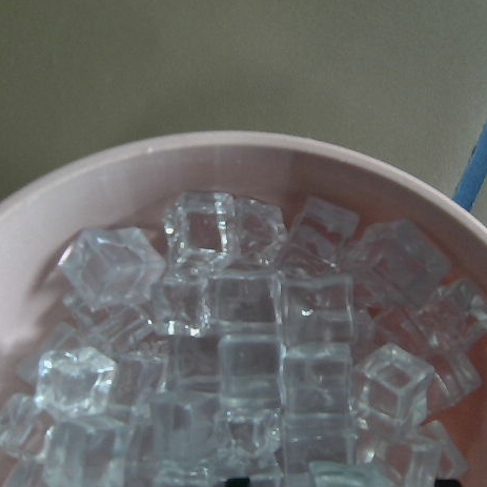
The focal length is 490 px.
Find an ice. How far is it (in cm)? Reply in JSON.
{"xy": [113, 266], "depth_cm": 16.1}
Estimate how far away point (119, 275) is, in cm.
16.3
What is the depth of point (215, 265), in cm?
16.9
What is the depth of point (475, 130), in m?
0.226
